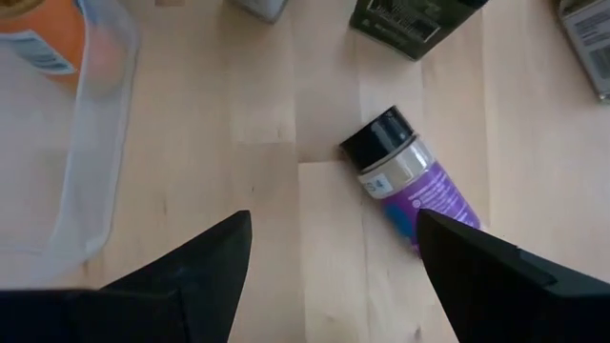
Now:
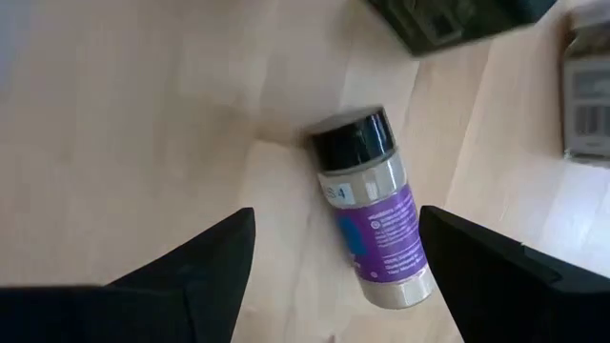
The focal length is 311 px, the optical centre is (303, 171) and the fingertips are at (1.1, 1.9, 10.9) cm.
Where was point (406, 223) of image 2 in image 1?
[445, 195]
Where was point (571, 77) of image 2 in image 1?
[574, 29]
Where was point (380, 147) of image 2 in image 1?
[400, 136]
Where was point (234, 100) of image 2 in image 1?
[277, 137]
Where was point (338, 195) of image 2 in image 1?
[377, 187]
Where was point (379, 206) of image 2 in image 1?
[415, 185]
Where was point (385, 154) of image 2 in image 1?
[407, 141]
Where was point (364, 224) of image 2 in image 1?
[406, 205]
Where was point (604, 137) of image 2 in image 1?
out of view
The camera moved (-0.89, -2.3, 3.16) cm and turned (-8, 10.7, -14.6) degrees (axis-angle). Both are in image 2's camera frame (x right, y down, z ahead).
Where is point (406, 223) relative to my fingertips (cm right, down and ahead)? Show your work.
Match in image 1: (445, 195)
Lens distortion: small
With the camera's turn undone = (445, 195) rotated by (8, -10.7, 14.6) degrees = (375, 177)
Shift in y = 177 - 223 = -46 px
Pixels from centre = 177 - 171 = 6 px
Depth = (focal length × move down - pixels from centre × move ahead) / shift = (311 × (-2.3) - 6 × 3.16) / (-46) = (-715.3 - 18.96) / (-46) = -734.26 / (-46) = 16.0 cm
Right of the camera = (x - centre x) × depth / focal length = (406 - 303) × 16.0 / 311 = 5.3 cm
Down from the camera = (y - centre y) × depth / focal length = (223 - 171) × 16.0 / 311 = 2.7 cm
From the fingertips = (right, down, depth) - fingertips = (5.3, 2.7, 16.0) - (1.1, 1.9, 10.9) = (4.2, 0.8, 5.1) cm
If I closed now, would that point be between the fingertips? no
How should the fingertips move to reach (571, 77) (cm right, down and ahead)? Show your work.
Match in image 1: (574, 29)
Lens distortion: small
With the camera's turn undone = (574, 29) rotated by (8, -10.7, 14.6) degrees = (525, 60)
Shift in x = 525 - 571 = -46 px
Pixels from centre = 525 - 303 = 222 px
Depth = (focal length × move right - pixels from centre × move ahead) / shift = (311 × (-0.89) - 222 × 3.16) / (-46) = (-276.79 - 701.52) / (-46) = -978.31 / (-46) = 21.3 cm
Right of the camera ≈ 18.6 cm
Down from the camera ≈ -6.5 cm
From the fingertips = (right, down, depth) - fingertips = (18.6, -6.5, 21.3) - (1.1, 1.9, 10.9) = (17.5, -8.4, 10.4) cm
If I closed now, would that point be between the fingertips? no
